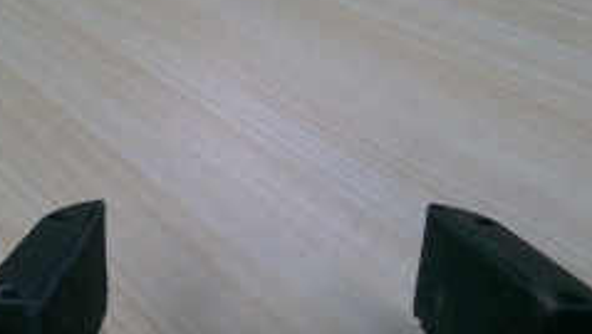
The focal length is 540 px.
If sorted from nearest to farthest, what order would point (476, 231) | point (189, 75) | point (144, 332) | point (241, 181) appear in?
1. point (476, 231)
2. point (144, 332)
3. point (241, 181)
4. point (189, 75)

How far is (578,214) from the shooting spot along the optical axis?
13.1cm

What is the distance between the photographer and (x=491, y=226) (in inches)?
3.53

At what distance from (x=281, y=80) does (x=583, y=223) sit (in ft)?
0.277

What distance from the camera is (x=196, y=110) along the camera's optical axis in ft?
0.522

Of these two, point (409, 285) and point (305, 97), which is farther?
point (305, 97)

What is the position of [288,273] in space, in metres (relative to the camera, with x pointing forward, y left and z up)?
(0.128, 0.002, -0.025)

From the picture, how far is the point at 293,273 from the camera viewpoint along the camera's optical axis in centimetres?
12.8

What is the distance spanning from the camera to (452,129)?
147 millimetres

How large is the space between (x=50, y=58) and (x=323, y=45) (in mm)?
94

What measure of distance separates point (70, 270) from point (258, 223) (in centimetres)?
6.7

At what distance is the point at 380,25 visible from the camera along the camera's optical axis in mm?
170

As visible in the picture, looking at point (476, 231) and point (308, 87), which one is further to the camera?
point (308, 87)

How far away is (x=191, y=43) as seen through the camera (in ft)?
0.575

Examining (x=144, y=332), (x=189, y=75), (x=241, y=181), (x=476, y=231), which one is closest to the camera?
(x=476, y=231)

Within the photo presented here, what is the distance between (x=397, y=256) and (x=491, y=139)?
40 millimetres

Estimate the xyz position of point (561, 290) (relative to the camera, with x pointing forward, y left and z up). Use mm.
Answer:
(72, -32, -16)

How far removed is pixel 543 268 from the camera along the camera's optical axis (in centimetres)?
7.7

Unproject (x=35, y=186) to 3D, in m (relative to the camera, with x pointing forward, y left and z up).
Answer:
(0.149, 0.076, -0.006)

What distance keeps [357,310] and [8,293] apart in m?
0.079

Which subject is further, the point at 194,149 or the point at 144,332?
the point at 194,149

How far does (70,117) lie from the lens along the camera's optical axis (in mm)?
162

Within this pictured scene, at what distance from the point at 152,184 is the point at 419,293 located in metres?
0.076
